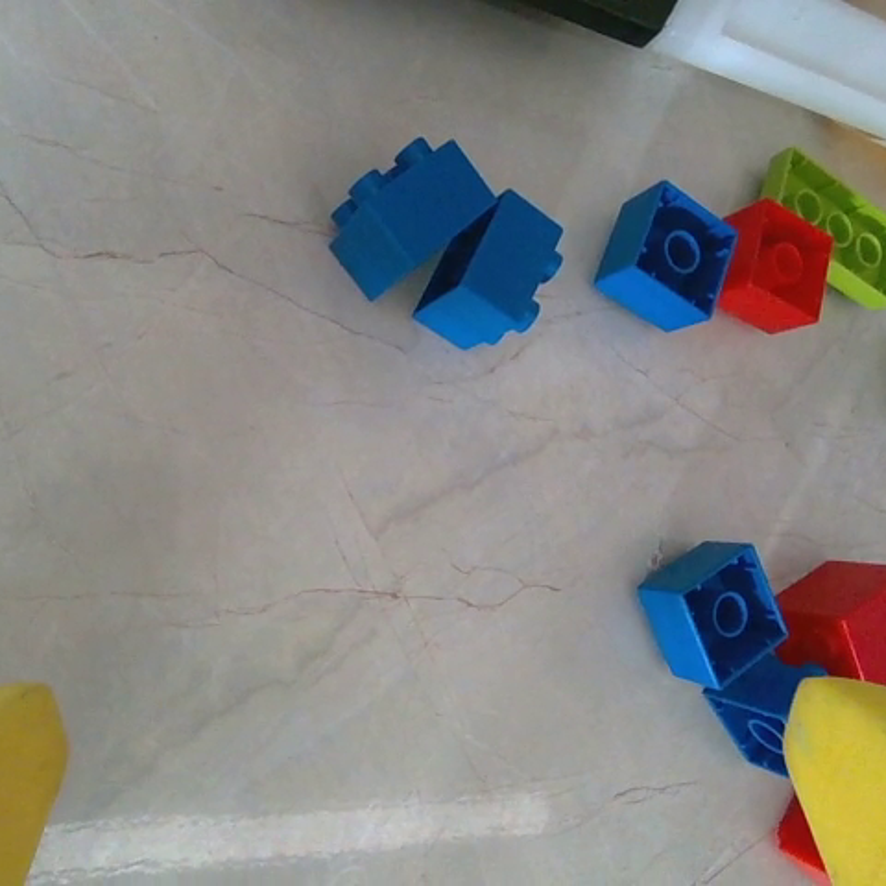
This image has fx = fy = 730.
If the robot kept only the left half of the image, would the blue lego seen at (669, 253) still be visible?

no

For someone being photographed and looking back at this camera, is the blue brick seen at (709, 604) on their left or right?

left

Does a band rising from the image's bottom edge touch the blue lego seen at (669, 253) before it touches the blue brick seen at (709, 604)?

no

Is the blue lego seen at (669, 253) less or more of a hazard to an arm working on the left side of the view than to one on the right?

less

